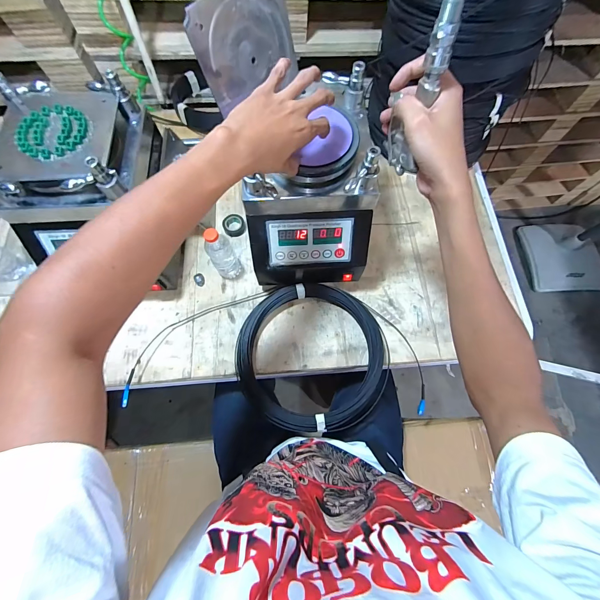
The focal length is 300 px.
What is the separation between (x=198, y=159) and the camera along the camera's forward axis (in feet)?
0.961

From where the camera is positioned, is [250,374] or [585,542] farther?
[250,374]

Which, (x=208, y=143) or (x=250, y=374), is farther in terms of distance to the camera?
(x=250, y=374)

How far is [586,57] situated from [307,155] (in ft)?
3.784

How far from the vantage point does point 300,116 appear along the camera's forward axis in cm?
36.0

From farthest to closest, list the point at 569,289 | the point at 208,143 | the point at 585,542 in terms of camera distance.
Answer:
the point at 569,289, the point at 208,143, the point at 585,542

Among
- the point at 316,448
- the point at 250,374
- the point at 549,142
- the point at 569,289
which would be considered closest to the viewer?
the point at 316,448

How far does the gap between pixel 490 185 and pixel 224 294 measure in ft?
4.867

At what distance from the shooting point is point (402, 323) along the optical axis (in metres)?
0.649

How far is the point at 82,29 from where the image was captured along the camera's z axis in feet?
2.457

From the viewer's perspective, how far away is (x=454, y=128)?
0.306 m

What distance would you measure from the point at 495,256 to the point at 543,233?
1210mm

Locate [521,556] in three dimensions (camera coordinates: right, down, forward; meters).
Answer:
(0.165, 0.192, 0.222)

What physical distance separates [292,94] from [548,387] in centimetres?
172.0

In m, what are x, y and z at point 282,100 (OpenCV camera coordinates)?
(-0.021, -0.237, 0.353)

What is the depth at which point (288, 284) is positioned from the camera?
66.2cm

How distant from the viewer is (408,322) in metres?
0.651

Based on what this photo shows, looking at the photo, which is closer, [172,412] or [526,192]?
[172,412]

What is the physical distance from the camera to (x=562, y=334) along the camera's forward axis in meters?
1.480

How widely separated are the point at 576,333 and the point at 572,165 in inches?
31.92

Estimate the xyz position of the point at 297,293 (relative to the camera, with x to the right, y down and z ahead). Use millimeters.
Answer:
(-5, -13, 634)

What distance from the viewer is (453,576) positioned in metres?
0.202

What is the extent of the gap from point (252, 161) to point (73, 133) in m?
0.338
